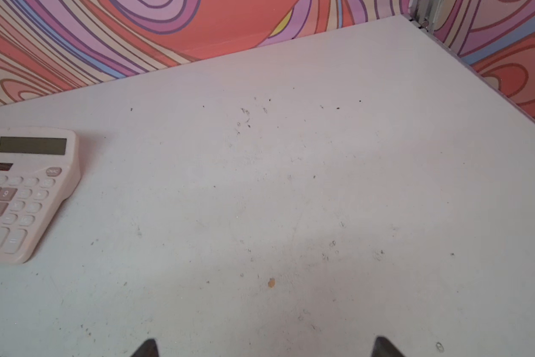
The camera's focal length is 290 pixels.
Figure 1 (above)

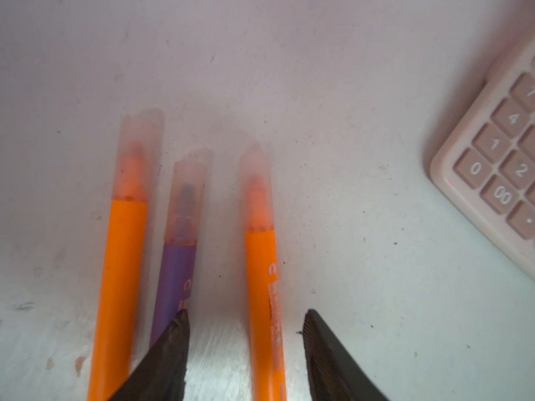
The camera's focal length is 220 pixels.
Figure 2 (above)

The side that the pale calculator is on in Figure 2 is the right.
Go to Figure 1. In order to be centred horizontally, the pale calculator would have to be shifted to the right.
